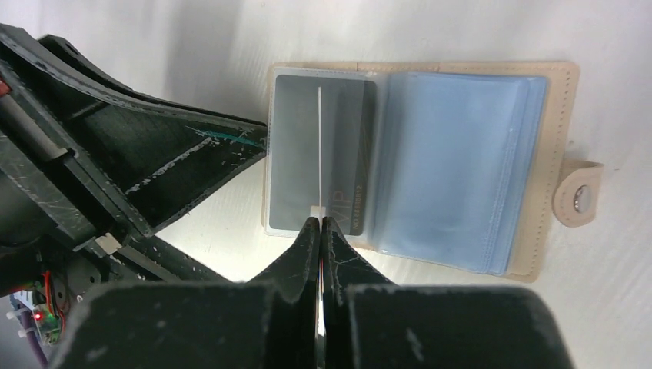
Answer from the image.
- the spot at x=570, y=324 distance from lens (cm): 16.3
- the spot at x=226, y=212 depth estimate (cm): 23.7
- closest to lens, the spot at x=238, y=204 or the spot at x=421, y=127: spot at x=421, y=127
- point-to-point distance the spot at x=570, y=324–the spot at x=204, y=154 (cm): 20.3
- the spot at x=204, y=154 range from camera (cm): 17.1
